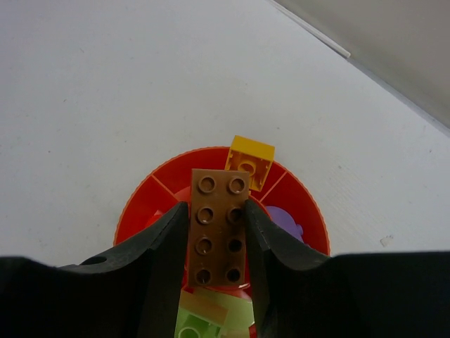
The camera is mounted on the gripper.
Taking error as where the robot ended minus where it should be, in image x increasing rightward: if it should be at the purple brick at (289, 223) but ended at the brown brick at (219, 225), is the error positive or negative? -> Negative
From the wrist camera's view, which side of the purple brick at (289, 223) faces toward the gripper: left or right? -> Left
